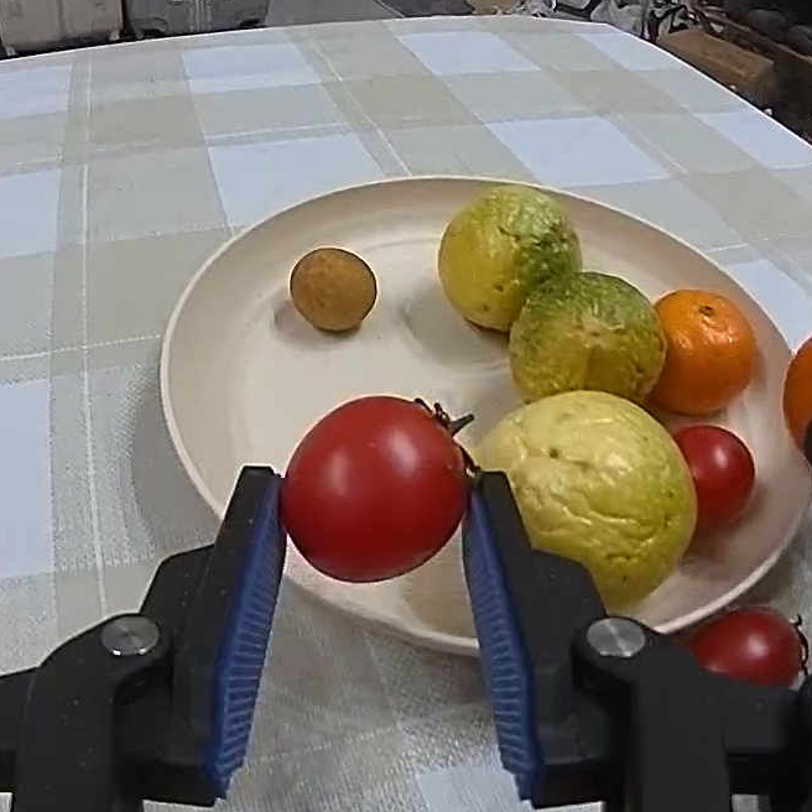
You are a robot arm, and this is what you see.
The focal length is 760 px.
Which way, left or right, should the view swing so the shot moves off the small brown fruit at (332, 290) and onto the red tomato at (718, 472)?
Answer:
Right.
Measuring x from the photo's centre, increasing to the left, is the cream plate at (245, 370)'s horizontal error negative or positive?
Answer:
Positive.
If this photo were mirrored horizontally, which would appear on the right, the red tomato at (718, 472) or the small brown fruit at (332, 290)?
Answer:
The small brown fruit.
